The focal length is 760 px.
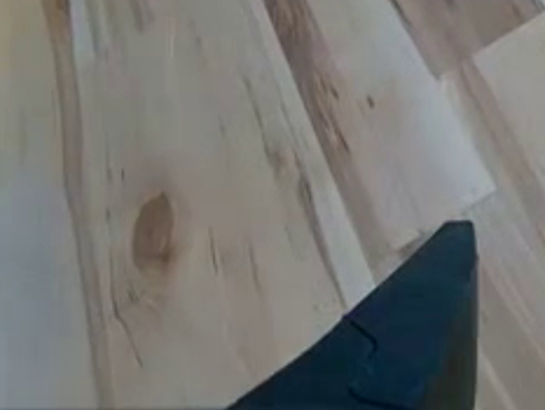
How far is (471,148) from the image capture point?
0.224 meters

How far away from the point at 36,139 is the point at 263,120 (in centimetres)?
11.5

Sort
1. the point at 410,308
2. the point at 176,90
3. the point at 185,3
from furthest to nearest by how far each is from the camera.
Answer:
the point at 185,3
the point at 176,90
the point at 410,308

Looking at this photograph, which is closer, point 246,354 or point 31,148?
point 246,354

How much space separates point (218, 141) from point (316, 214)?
59mm

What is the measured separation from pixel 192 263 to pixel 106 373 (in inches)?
1.62

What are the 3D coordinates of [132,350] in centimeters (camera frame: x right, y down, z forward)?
(-4.1, 4.4, 26.2)

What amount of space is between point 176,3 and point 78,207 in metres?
0.098

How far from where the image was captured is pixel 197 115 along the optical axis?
0.982ft

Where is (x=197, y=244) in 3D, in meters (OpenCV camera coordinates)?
(-0.023, 0.013, 0.268)

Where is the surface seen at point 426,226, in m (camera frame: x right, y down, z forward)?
(0.045, 0.006, 0.221)

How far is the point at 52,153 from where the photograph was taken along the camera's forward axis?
336mm

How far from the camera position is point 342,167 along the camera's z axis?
249 mm

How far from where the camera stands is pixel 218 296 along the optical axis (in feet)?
0.829

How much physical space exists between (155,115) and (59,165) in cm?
4.5

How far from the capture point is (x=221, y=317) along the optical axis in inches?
9.76

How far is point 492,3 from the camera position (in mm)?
246

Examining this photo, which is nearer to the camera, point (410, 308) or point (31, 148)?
point (410, 308)

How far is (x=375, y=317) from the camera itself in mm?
76

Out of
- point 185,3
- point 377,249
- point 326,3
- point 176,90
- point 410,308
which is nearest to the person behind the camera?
point 410,308

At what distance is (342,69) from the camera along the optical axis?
0.885 feet

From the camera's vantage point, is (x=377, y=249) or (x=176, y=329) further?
(x=176, y=329)

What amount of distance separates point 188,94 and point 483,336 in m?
0.161
